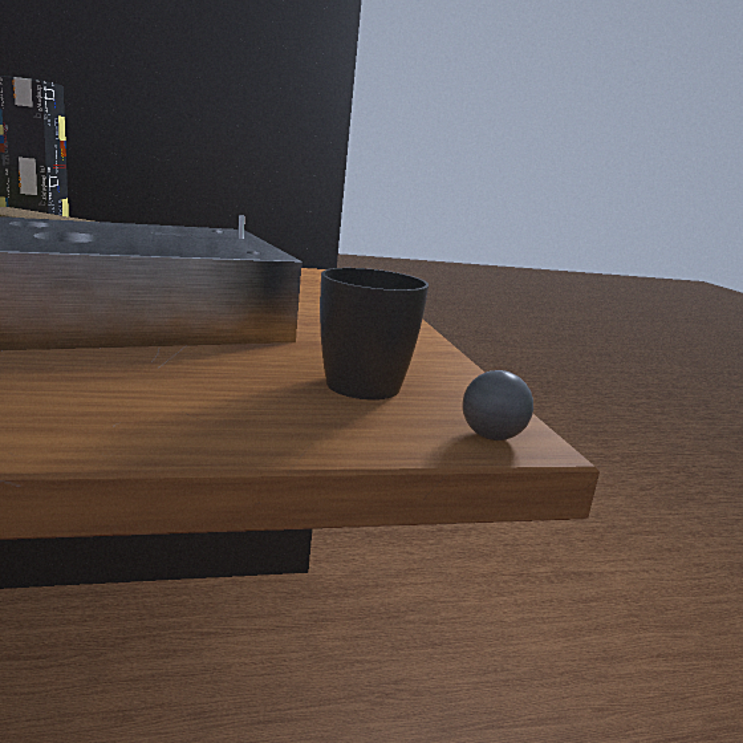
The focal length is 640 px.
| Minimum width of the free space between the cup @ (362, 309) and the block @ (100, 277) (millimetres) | 61 millimeters |
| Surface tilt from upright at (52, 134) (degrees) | 0° |
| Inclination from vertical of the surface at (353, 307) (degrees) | 3° |
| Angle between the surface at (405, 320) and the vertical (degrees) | 4° |
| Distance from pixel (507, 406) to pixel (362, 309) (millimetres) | 92 millimeters |
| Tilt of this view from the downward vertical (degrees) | 72° |
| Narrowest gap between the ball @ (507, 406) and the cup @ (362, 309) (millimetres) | 45 millimeters |
